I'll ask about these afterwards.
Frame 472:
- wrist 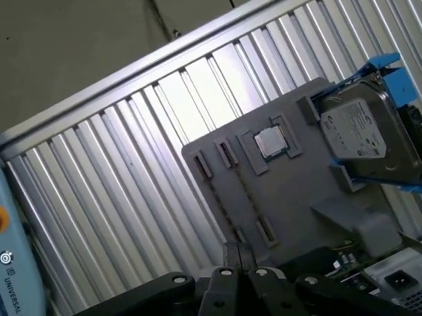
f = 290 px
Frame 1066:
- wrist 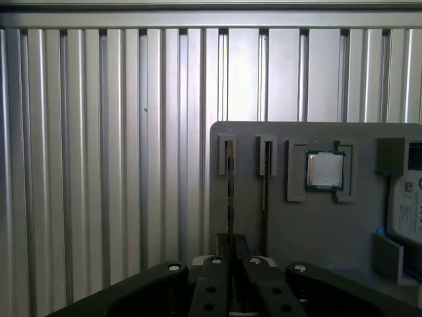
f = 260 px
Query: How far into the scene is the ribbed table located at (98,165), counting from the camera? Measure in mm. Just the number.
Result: 262
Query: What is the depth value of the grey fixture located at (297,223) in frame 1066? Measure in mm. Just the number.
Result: 255
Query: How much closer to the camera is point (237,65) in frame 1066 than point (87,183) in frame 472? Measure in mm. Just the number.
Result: 127
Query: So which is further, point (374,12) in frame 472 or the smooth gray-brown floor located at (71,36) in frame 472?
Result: smooth gray-brown floor located at (71,36) in frame 472
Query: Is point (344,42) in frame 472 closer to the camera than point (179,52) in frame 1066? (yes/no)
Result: no
